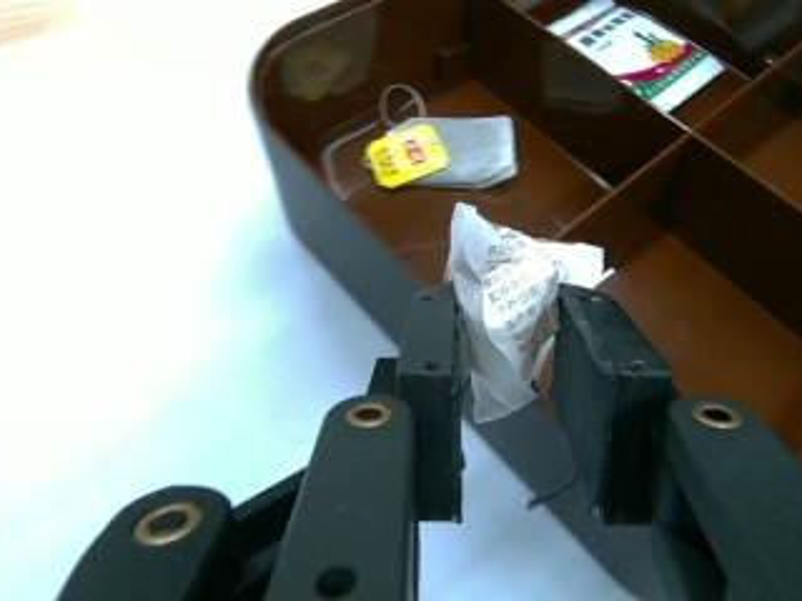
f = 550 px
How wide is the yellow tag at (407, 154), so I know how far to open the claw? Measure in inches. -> 1.2
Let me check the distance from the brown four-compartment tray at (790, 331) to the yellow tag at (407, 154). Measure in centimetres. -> 17.6
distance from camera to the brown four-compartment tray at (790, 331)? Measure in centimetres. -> 21.9
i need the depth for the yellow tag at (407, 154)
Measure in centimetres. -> 24.0
